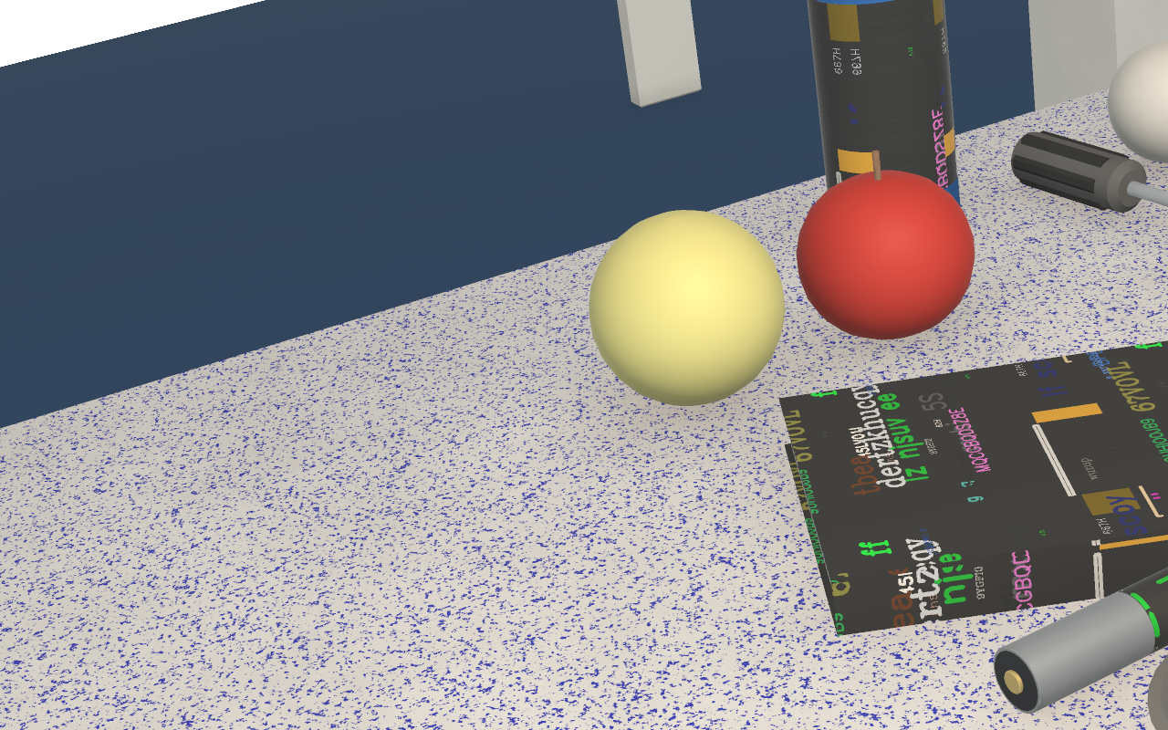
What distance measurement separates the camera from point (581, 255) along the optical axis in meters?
0.91

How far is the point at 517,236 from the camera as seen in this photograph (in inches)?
139.48

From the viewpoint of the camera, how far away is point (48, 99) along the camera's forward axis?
4.68 metres

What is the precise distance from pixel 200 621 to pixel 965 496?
9.19 inches

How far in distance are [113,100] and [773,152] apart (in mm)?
1575

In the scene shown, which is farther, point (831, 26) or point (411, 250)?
point (411, 250)

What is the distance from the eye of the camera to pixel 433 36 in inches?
185.15

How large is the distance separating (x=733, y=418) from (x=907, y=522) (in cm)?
12.8

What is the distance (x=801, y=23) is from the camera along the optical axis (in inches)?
173.08

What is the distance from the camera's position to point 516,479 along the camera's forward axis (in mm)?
732

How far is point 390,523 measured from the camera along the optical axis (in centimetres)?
71.7

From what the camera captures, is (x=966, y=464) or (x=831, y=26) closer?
(x=966, y=464)

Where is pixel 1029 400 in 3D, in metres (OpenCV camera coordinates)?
(0.139, 0.011, 0.691)

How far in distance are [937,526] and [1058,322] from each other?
179mm

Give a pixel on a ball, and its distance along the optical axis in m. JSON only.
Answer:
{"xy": [686, 307], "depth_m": 0.723}

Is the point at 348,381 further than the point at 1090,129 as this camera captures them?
No

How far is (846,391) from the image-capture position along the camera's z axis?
0.71m

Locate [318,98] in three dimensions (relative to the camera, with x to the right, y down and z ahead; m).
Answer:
(-0.529, -0.531, 4.408)
